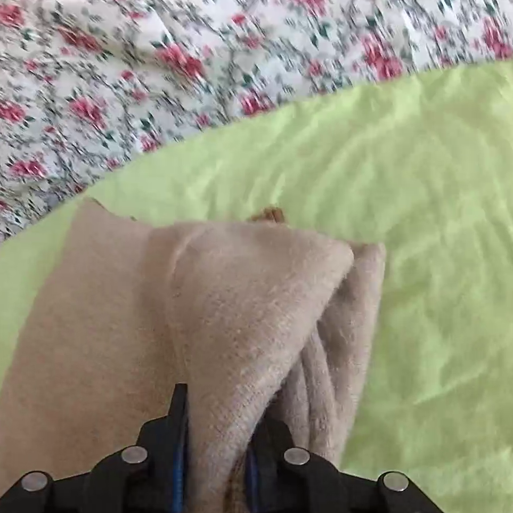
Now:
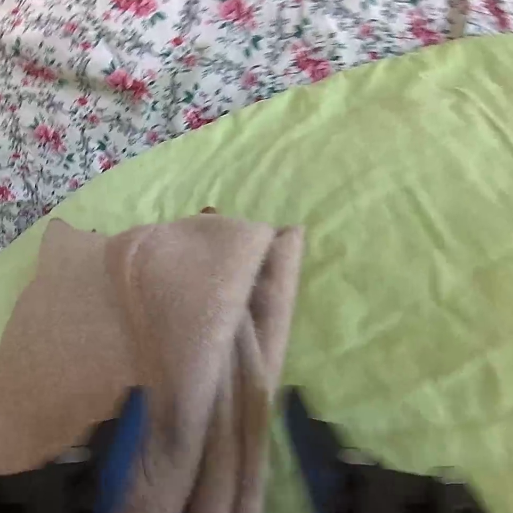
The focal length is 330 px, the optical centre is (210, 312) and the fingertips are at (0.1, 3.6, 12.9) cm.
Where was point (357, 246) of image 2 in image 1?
[444, 278]
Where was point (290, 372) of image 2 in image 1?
[364, 417]
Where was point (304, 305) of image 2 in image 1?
[382, 341]
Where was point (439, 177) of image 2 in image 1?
out of view
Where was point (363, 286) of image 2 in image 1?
[447, 327]
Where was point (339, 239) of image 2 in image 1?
[425, 267]
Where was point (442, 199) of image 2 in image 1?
out of view
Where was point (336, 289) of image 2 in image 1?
[419, 327]
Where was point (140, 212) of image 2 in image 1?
[188, 201]
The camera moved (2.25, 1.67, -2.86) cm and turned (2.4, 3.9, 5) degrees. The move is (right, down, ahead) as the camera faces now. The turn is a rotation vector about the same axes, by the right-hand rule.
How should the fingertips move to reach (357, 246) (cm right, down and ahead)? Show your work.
Match in image 1: (444, 278)
Lens distortion: too large to triangulate
Depth ≈ 17.1 cm
Right of the camera ≈ 8.3 cm
Down from the camera ≈ -3.7 cm
Offset = (right, down, depth) − fingertips = (8.3, -3.7, 17.1) − (0.1, 3.6, 12.9) = (8.2, -7.3, 4.2) cm
If I closed now, would that point be between the fingertips? no
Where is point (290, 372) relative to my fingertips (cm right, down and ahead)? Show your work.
Match in image 1: (364, 417)
Lens distortion: too large to triangulate
Depth ≈ 16.5 cm
Right of the camera ≈ 4.2 cm
Down from the camera ≈ 3.1 cm
Offset = (right, down, depth) − fingertips = (4.2, 3.1, 16.5) − (0.1, 3.6, 12.9) = (4.1, -0.5, 3.6) cm
If I closed now, would that point be between the fingertips? no
